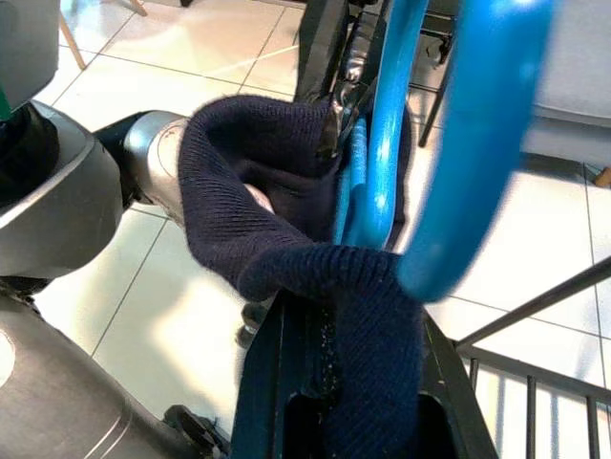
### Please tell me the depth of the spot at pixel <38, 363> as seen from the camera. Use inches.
8.7 inches.

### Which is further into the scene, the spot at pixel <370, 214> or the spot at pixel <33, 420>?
The spot at pixel <33, 420>.

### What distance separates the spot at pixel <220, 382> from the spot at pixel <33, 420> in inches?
25.2 inches.

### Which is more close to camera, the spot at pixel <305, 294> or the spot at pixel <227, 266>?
The spot at pixel <305, 294>.

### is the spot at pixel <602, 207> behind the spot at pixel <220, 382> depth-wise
Yes.

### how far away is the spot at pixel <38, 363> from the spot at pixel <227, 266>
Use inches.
8.0 inches.

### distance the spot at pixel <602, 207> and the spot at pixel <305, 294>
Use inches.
48.6 inches.

